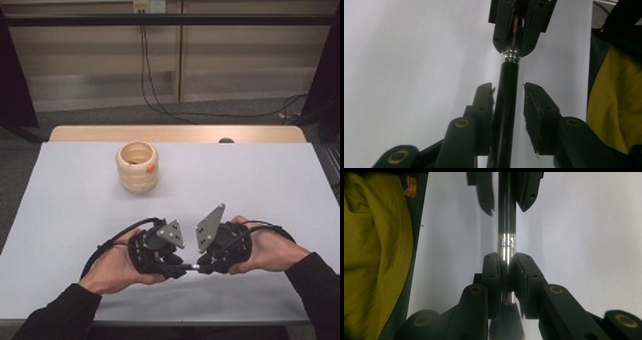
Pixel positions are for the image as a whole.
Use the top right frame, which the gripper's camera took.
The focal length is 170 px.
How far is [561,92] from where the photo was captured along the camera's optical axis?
0.17 meters

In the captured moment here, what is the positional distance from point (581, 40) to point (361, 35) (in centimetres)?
23.9

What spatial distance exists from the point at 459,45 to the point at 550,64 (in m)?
0.10

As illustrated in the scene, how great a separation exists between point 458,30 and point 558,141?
0.15m

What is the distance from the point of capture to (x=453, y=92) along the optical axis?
16.0cm

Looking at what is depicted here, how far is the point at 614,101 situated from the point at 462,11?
0.24m

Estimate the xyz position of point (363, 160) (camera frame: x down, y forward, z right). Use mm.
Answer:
(64, 136, -107)

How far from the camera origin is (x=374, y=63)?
163 mm

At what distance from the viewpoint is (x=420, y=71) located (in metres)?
0.16

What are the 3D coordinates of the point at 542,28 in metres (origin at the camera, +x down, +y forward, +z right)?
(-0.039, 0.117, 0.035)

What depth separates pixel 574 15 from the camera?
20.2 cm

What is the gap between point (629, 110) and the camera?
0.730ft

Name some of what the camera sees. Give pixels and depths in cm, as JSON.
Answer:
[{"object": "brush", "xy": [507, 101], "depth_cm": 8.4}]

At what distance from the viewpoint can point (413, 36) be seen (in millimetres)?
175

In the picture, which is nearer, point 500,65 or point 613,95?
point 500,65

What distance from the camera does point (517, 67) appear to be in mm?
94

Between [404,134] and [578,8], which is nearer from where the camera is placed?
[404,134]
